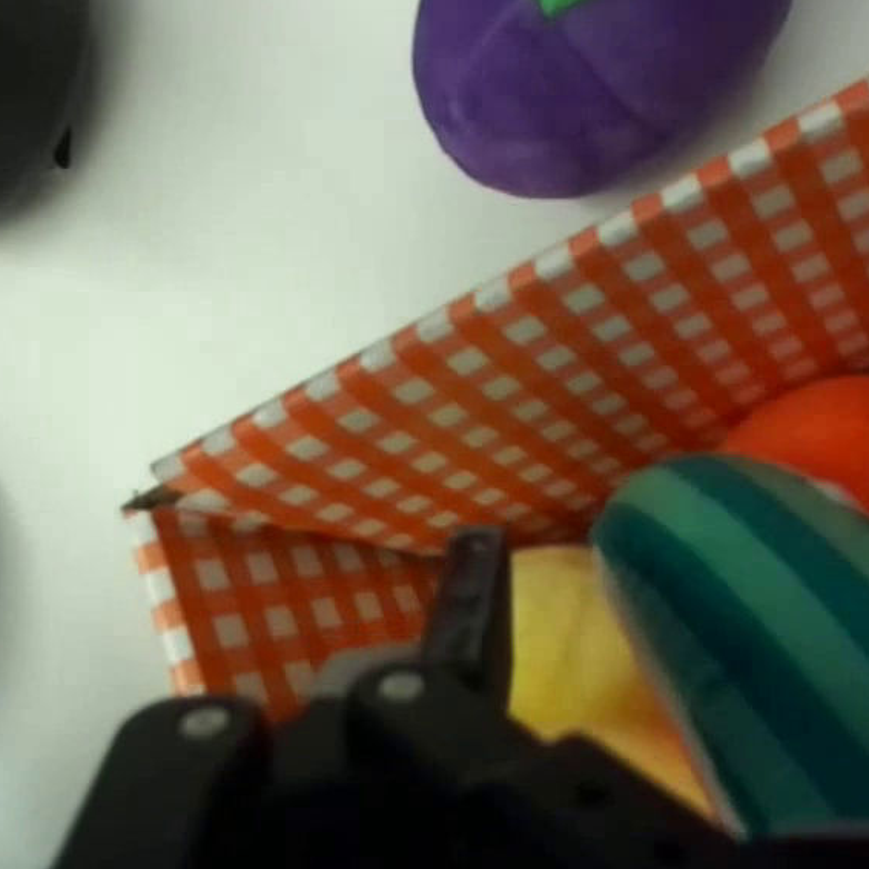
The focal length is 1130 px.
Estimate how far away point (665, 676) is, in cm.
15.3
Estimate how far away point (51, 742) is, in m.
0.312
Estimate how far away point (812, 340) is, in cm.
20.1
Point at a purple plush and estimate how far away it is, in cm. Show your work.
Position in the image: (604, 6)
Edge pixels: (415, 35), (776, 35)
Apparent size = 776 - 415 = 361 px
Real size ~ 7.3 cm
Depth = focal length * real size / apparent size = 1130 * 7.3 / 361 = 22.9 cm
